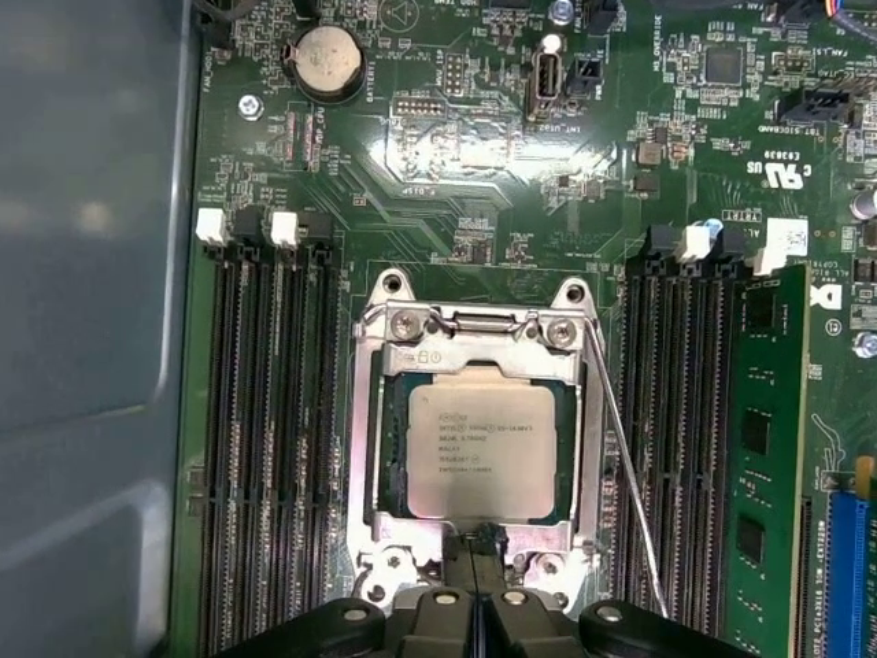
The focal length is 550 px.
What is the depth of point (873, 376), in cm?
16.9
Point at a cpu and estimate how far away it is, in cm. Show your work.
Position in the image: (480, 447)
Opposite edges: (407, 444), (555, 444)
Apparent size = 555 - 407 = 148 px
Physical size ≈ 4.3 cm
Depth = focal length · physical size / apparent size = 550 · 4.3 / 148 = 16.0 cm
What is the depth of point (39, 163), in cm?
10.6
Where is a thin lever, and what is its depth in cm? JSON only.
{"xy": [626, 465], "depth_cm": 16.6}
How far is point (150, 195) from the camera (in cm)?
14.8
